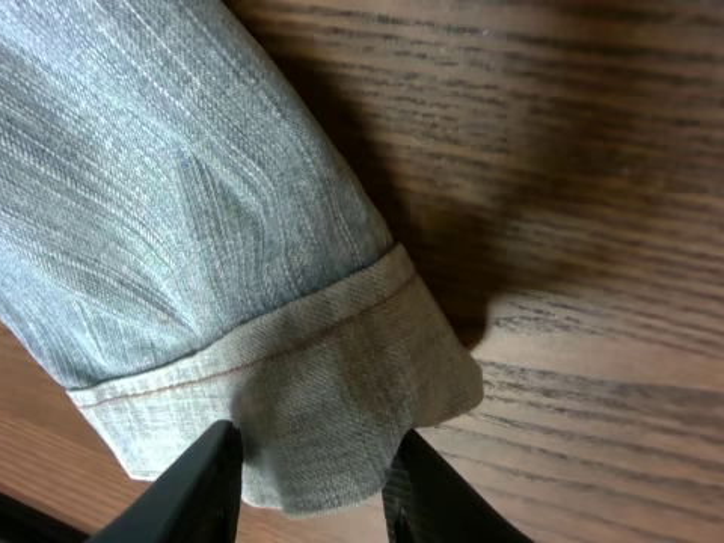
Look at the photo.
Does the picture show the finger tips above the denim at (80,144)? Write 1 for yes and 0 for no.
0
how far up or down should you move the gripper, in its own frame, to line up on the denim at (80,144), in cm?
up 5.2
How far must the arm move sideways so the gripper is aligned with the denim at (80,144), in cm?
left 4.9
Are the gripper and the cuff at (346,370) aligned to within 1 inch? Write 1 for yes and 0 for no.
1
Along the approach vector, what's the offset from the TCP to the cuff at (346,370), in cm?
0.7
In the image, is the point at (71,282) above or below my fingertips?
above
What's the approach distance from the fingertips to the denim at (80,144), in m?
0.035
